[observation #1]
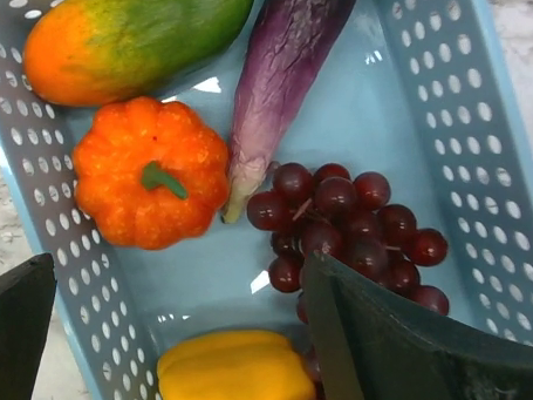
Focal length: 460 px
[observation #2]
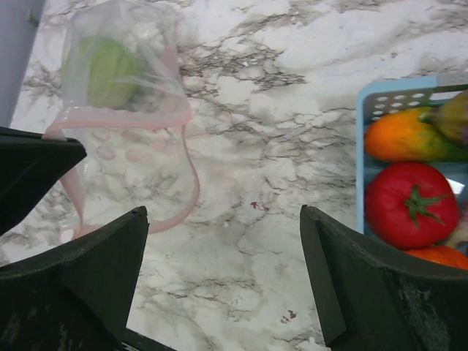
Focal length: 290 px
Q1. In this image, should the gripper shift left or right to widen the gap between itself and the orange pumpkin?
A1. left

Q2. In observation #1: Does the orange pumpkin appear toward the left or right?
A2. left

